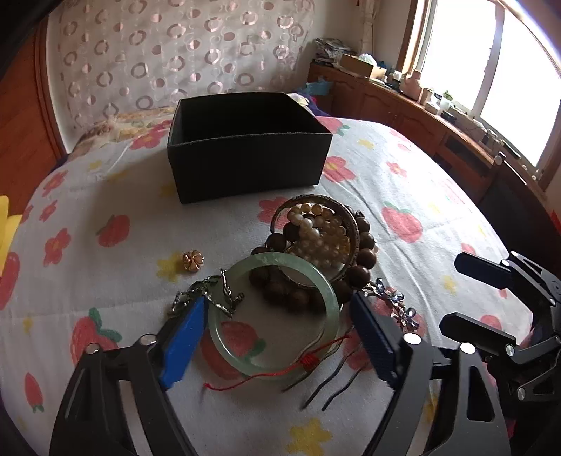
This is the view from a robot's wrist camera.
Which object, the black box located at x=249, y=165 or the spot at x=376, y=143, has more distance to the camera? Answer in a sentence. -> The spot at x=376, y=143 sits farther back.
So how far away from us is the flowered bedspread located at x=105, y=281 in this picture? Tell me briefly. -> Looks like 11.6 cm.
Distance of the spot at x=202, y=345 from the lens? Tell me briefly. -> 10.5 cm.
